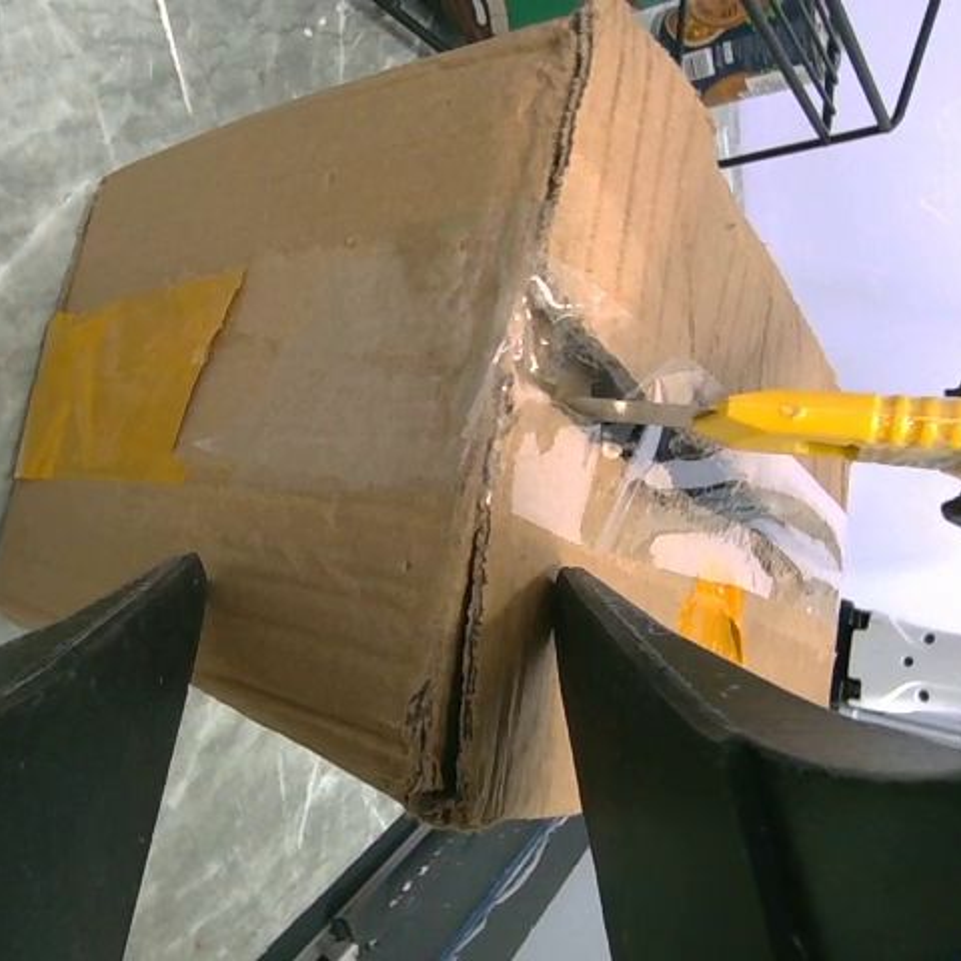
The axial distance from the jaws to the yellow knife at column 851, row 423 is 5 mm.
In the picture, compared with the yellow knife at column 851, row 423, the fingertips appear lower.
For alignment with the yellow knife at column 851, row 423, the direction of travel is right.
